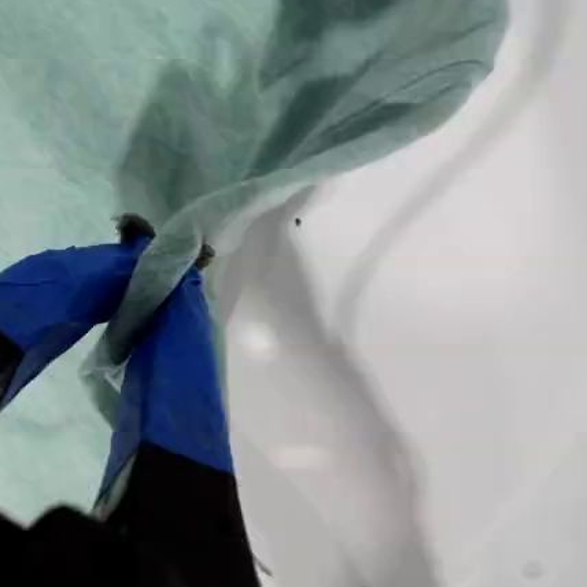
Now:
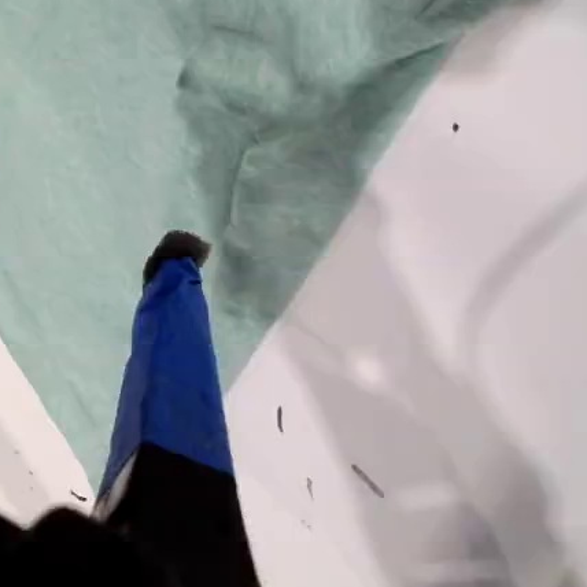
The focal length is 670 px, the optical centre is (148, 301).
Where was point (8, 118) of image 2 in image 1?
out of view
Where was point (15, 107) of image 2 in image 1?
out of view
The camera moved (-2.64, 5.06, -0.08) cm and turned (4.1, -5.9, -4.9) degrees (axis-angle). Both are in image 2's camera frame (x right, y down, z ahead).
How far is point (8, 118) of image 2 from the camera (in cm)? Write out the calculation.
Same point in image 1: out of view, so can't triangulate
Depth ≈ 32.5 cm
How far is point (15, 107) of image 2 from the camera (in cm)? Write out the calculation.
Same point in image 1: out of view, so can't triangulate
Depth ≈ 32.1 cm
